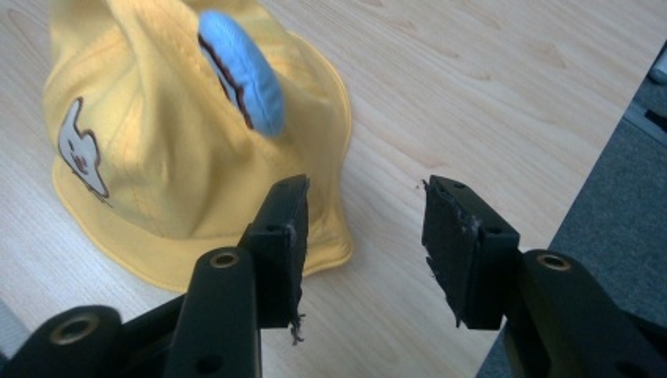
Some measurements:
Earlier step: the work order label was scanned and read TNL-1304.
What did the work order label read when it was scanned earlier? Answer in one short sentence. The work order label read TNL-1304.
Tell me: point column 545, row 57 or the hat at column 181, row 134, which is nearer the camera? the hat at column 181, row 134
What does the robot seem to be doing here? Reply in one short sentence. It seems to be reaching for or having just released a piece of soft headwear on a table.
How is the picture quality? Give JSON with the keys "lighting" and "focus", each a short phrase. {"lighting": "fairly even indoor light", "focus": "slightly soft"}
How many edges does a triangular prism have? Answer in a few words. Nine edges
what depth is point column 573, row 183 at 26.5 cm
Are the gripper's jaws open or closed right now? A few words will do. Open, with a wide gap
